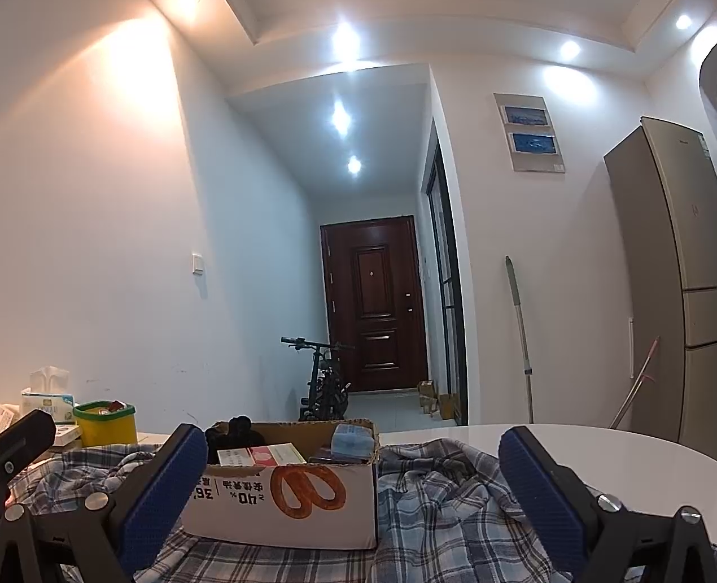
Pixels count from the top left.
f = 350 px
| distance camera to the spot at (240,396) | 178.2 cm. |
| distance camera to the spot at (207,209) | 162.7 cm. |
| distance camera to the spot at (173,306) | 128.2 cm. |
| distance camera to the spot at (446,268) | 292.5 cm. |
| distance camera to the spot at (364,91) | 207.4 cm. |
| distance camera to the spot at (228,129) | 190.4 cm. |
